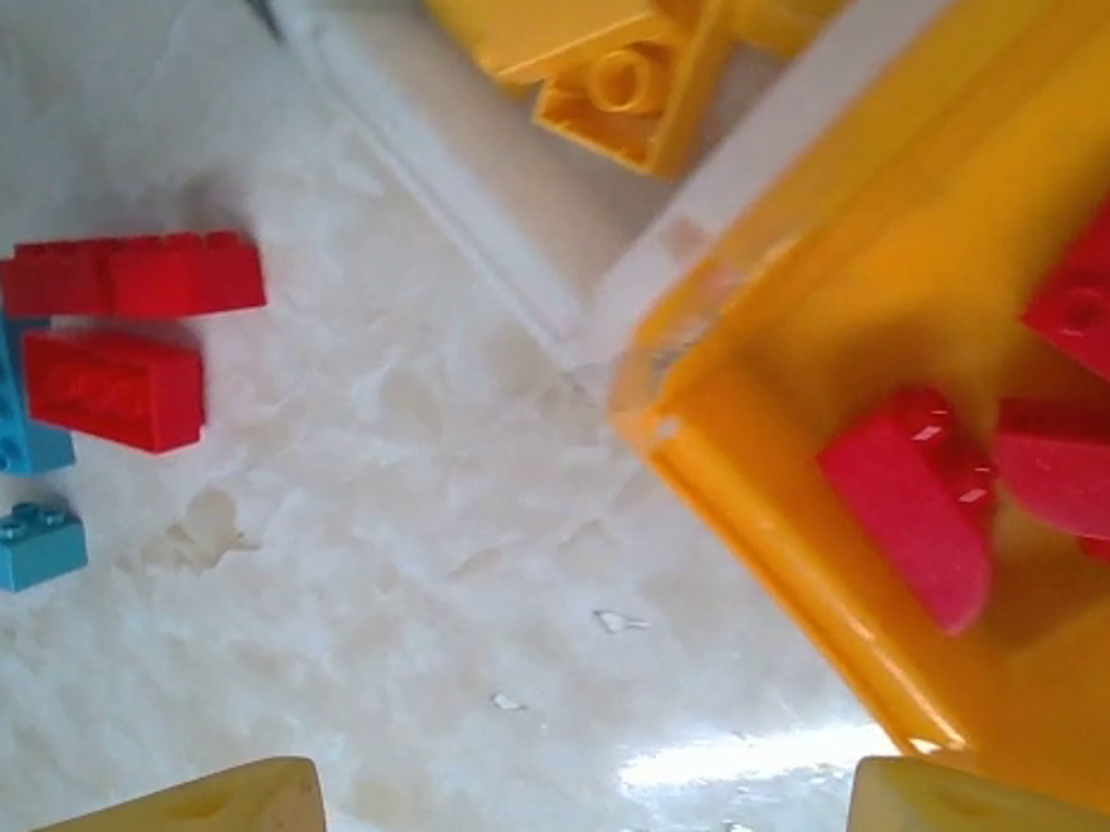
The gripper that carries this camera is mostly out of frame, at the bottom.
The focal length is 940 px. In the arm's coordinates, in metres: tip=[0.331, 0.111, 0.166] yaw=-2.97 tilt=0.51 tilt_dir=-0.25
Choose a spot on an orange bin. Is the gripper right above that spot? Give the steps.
Orange bin: pixel (771, 512)
Where the gripper would land: (843, 489)
Gap right in the picture ~ -0.013 m
Gap up in the picture ~ -0.005 m
Picture right, in the arm's axes = (cos(yaw), sin(yaw)) = (cos(-2.97), sin(-2.97)) = (-0.985, -0.171)
Picture up, in the arm's axes = (-sin(yaw), cos(yaw)) = (0.171, -0.985)
Move = gap right * picture right + gap up * picture up = -0.013 * (-0.985, -0.171) + (-0.005) * (0.171, -0.985) = (0.012, 0.007) m
Target = tip + move = (0.331, 0.111) + (0.012, 0.007) = (0.343, 0.118) m
Length of the move = sqrt(0.012**2 + 0.007**2) = 0.014 m
Lined up (within 0.02 m)? 0.014 < 0.02, so yes
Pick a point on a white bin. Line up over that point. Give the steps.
White bin: pixel (509, 155)
Where the gripper would land: (843, 489)
Gap right in the picture ~ -0.083 m
Gap up in the picture ~ 0.070 m
Picture right, in the arm's axes = (cos(yaw), sin(yaw)) = (cos(-2.97), sin(-2.97)) = (-0.985, -0.171)
Picture up, in the arm's axes = (-sin(yaw), cos(yaw)) = (0.171, -0.985)
Move = gap right * picture right + gap up * picture up = -0.083 * (-0.985, -0.171) + 0.070 * (0.171, -0.985) = (0.094, -0.055) m
Target = tip + move = (0.331, 0.111) + (0.094, -0.055) = (0.425, 0.056) m
Length of the move = sqrt(0.094**2 + (-0.055)**2) = 0.109 m
Lined up to begin with (within 0.02 m)? 0.109 >= 0.02, so no
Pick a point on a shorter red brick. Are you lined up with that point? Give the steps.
Shorter red brick: pixel (112, 386)
Where the gripper would land: (843, 489)
Gap right in the picture ~ -0.241 m
Gap up in the picture ~ 0.002 m
Picture right, in the arm's axes = (cos(yaw), sin(yaw)) = (cos(-2.97), sin(-2.97)) = (-0.985, -0.171)
Picture up, in the arm's axes = (-sin(yaw), cos(yaw)) = (0.171, -0.985)
Move = gap right * picture right + gap up * picture up = -0.241 * (-0.985, -0.171) + 0.002 * (0.171, -0.985) = (0.238, 0.039) m
Target = tip + move = (0.331, 0.111) + (0.238, 0.039) = (0.569, 0.150) m
Length of the move = sqrt(0.238**2 + 0.039**2) = 0.241 m
Lined up (within 0.02 m)? 0.241 >= 0.02, so no
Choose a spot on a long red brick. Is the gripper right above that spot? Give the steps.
Long red brick: pixel (129, 274)
Where the gripper would land: (843, 489)
Gap right in the picture ~ -0.214 m
Gap up in the picture ~ 0.040 m
Picture right, in the arm's axes = (cos(yaw), sin(yaw)) = (cos(-2.97), sin(-2.97)) = (-0.985, -0.171)
Picture up, in the arm's axes = (-sin(yaw), cos(yaw)) = (0.171, -0.985)
Move = gap right * picture right + gap up * picture up = -0.214 * (-0.985, -0.171) + 0.040 * (0.171, -0.985) = (0.218, -0.003) m
Target = tip + move = (0.331, 0.111) + (0.218, -0.003) = (0.549, 0.108) m
Length of the move = sqrt(0.218**2 + (-0.003)**2) = 0.218 m
Lined up (within 0.02 m)? 0.218 >= 0.02, so no
